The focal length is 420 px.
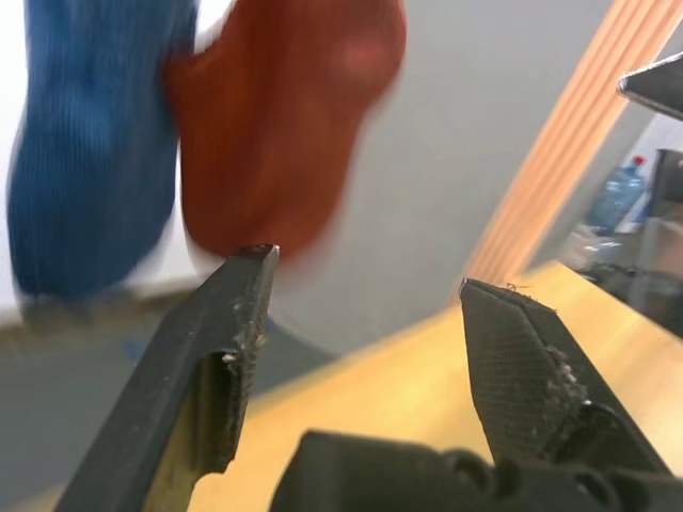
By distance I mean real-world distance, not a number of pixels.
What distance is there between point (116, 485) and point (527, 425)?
0.06m

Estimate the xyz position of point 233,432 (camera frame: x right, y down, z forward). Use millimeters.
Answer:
(-18, 30, 70)

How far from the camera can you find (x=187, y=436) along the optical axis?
0.06 meters

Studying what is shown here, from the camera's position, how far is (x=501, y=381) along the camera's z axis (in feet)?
0.27

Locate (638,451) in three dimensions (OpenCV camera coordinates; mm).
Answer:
(43, 28, 60)

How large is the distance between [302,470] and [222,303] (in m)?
0.03

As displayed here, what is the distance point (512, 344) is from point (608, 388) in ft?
0.06

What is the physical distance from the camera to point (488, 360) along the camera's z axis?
89mm

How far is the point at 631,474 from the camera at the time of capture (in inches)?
2.19

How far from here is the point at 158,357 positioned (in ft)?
0.21

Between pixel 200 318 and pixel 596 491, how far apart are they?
61 millimetres

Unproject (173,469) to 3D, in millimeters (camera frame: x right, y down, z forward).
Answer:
(-26, 33, 63)

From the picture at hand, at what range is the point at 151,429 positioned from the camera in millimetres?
63

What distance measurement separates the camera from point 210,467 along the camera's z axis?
0.07 metres

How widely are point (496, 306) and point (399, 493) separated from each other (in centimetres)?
5.0

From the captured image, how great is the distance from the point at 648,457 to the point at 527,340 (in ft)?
0.07

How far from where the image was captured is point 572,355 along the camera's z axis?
0.227 feet

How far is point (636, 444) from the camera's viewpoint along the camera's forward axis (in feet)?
0.20
